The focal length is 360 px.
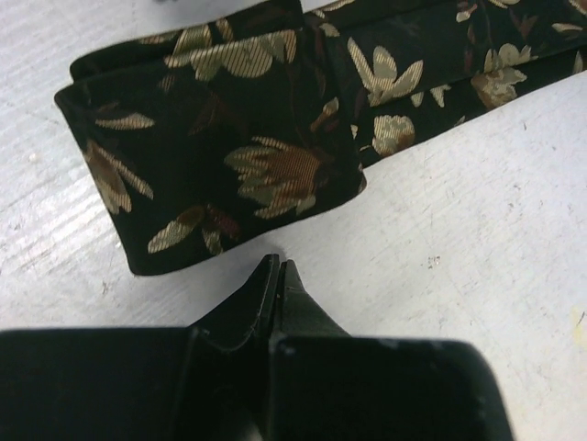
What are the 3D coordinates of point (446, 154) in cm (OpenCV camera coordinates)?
(7.2, -3.2, 16.7)

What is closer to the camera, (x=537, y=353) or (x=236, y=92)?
(x=236, y=92)

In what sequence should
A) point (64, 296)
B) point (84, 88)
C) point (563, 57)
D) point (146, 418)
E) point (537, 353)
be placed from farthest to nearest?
point (537, 353)
point (563, 57)
point (64, 296)
point (84, 88)
point (146, 418)

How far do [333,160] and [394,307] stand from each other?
8.7 centimetres

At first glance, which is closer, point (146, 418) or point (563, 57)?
point (146, 418)

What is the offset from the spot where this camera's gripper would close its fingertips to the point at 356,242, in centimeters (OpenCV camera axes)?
(3.4, -0.9, 1.1)

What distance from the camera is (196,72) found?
9.1 cm

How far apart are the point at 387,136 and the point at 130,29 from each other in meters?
0.107

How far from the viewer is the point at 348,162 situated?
4.74 inches

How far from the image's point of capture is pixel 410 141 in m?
0.158

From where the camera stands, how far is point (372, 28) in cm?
14.2

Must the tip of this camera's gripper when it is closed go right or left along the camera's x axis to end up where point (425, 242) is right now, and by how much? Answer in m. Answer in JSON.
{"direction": "right", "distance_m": 0.068}

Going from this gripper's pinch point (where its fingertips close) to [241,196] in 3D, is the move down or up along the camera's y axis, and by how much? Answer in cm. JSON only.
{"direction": "up", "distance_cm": 2.6}

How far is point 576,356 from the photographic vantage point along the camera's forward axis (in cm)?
20.4

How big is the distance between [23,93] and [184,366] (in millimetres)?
134

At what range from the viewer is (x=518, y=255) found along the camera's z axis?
0.608 ft

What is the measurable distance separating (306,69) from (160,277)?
93 millimetres

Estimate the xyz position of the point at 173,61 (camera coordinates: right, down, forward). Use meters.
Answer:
(-0.029, -0.040, 0.089)

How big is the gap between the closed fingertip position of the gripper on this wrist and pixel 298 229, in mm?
17

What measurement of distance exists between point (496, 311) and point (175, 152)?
0.579 ft

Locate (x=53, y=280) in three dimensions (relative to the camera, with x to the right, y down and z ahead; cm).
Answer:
(-8.7, 2.0, 13.1)

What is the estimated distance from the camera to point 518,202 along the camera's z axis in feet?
0.595

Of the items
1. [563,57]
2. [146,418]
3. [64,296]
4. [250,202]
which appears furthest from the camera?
[563,57]

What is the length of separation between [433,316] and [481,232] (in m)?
0.048

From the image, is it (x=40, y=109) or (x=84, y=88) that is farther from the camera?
(x=40, y=109)

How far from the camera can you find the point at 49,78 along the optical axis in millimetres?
124

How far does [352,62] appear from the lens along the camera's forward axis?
13.9 centimetres
